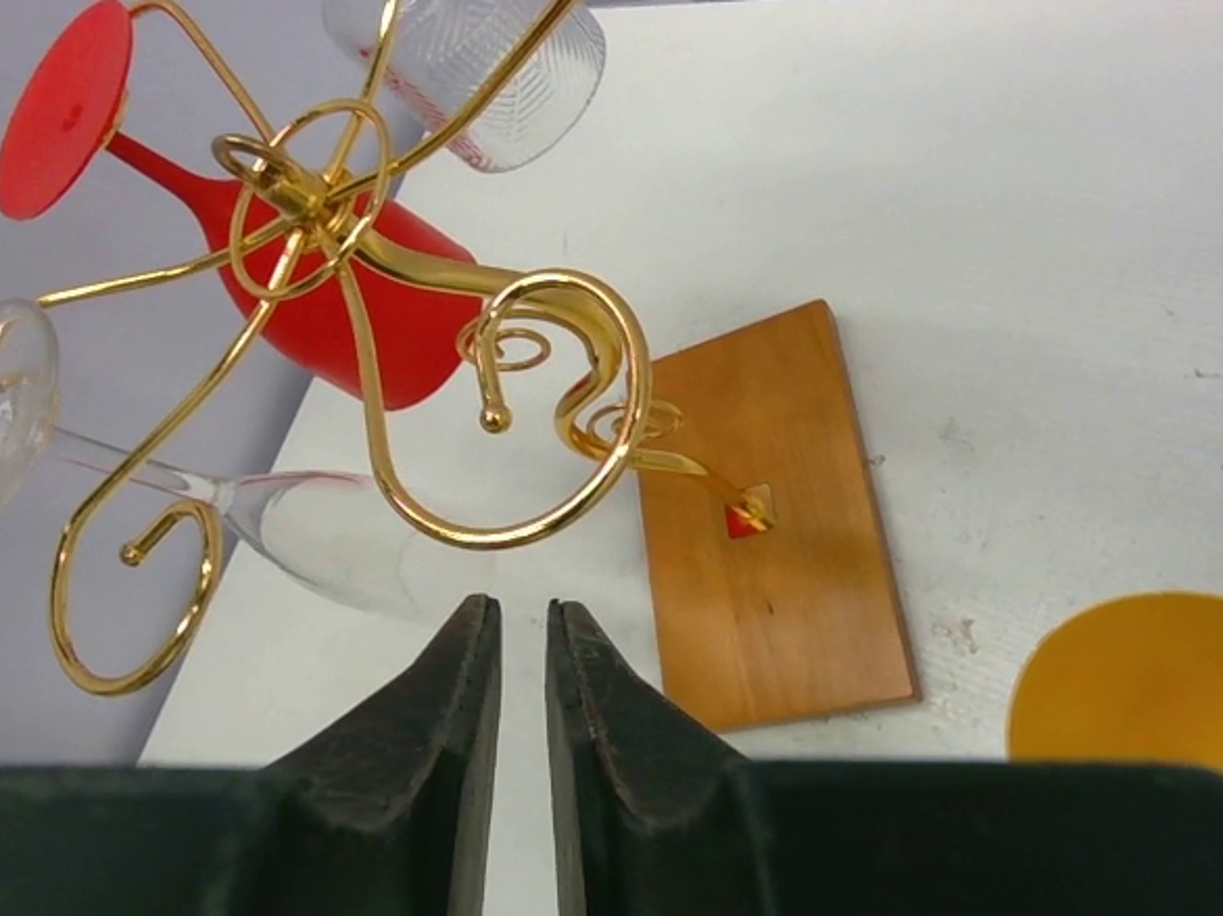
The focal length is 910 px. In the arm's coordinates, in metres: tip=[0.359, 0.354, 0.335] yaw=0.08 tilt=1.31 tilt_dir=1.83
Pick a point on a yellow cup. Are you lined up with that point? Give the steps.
Yellow cup: pixel (1180, 679)
Where the gripper would land if lowered straight down: (932, 768)
Offset right in the image: about 0.095 m
Offset up in the image: about 0.007 m
Image right, in the arm's axes = (cos(yaw), sin(yaw)) = (cos(0.08), sin(0.08)) = (0.997, 0.080)
Image up, in the arm's axes = (-sin(yaw), cos(yaw)) = (-0.080, 0.997)
Move = offset right * image right + offset up * image up = 0.095 * (0.997, 0.080) + 0.007 * (-0.080, 0.997) = (0.094, 0.015) m
New position = tip + move = (0.359, 0.354) + (0.094, 0.015) = (0.453, 0.369) m
Length of the move = sqrt(0.094^2 + 0.015^2) = 0.095 m
Lined up (within 0.02 m)? 0.095 >= 0.02, so no
